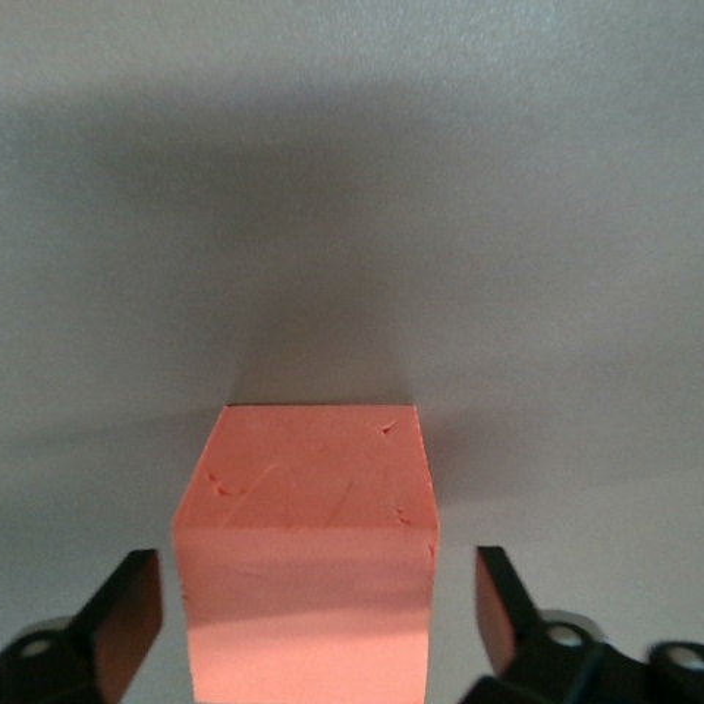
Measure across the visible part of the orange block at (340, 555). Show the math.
True span ≈ 6.0 cm
Edge pixels: (176, 555), (434, 555)
Span in pixels = 434 − 176 = 258 px
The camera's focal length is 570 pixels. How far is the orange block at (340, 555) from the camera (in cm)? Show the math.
Distance = focal length × true span ÷ span in pixels = 570 × 6.0 ÷ 258 = 13.3 cm
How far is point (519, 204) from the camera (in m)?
0.16
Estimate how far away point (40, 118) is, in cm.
14.7
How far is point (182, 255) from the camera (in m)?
0.16
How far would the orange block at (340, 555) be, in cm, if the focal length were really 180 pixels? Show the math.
Distance = focal length × true span ÷ span in pixels = 180 × 6.0 ÷ 258 = 4.2 cm
